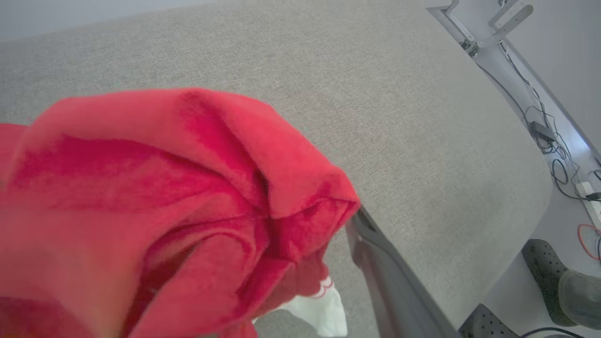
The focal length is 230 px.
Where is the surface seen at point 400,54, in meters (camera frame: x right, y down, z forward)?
(0.151, -0.162, 0.341)

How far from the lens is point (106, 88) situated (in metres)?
0.210

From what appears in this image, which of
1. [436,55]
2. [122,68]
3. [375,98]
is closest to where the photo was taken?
[122,68]

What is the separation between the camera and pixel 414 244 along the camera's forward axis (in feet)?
0.780

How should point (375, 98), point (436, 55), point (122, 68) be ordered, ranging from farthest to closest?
point (436, 55) → point (375, 98) → point (122, 68)

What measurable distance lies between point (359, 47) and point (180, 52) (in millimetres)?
230

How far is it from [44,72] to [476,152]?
504mm

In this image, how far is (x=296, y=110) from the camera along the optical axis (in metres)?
0.247

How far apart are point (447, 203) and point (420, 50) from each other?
0.814ft

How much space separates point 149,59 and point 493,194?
44.1cm

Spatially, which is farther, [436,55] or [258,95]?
[436,55]

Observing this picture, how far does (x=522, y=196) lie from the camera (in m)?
0.313

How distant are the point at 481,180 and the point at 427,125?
104 mm

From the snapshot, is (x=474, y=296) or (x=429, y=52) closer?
(x=474, y=296)

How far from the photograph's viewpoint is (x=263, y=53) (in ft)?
0.890

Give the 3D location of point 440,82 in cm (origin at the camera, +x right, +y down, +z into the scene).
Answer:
(21.3, -12.2, 34.3)

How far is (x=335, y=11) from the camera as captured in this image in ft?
1.143

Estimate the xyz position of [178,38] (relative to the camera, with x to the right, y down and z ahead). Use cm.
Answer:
(-13.6, -14.0, 25.5)

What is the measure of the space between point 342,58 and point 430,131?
149 mm

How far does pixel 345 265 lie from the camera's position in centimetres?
20.3

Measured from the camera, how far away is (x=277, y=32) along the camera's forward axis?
0.967ft

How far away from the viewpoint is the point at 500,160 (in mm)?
325
